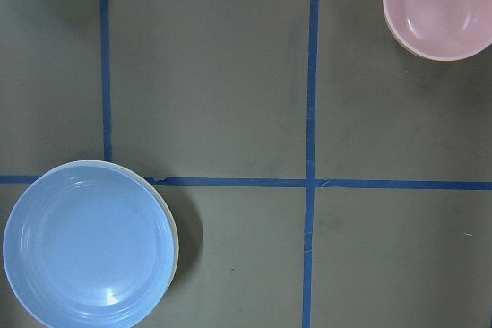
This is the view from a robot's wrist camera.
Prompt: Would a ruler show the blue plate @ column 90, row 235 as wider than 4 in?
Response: yes

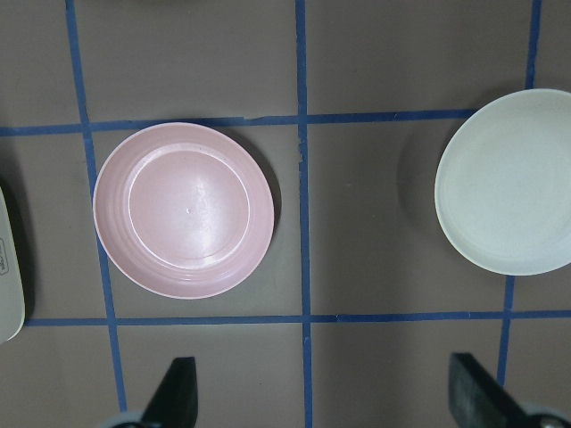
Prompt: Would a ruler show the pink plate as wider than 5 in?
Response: yes

